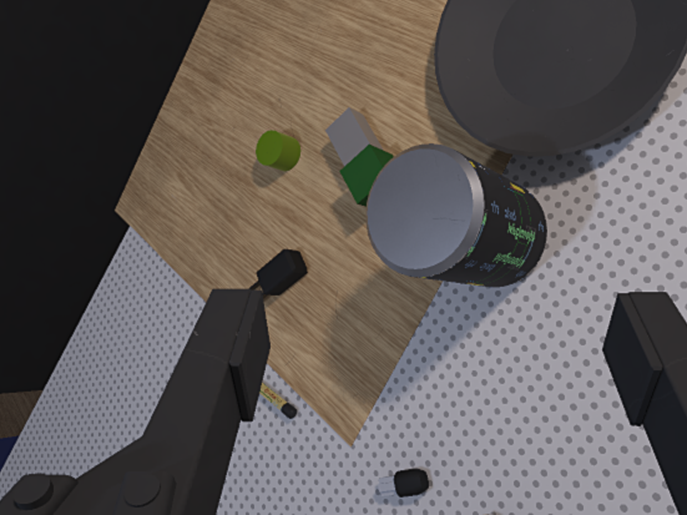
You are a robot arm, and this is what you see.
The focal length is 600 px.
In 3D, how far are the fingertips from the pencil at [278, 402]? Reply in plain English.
Measured at the fingertips, my distance to the pencil at [278, 402] is 39.8 cm.
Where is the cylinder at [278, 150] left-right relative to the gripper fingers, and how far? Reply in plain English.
To line the gripper up with the cylinder at [278, 150], it needs to move 11.0 cm left.
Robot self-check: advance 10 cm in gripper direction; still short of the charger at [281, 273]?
yes
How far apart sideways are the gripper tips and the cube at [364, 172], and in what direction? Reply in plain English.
Centering the tool tip on the cube at [364, 172] calls for a sideways translation of 3.3 cm left.
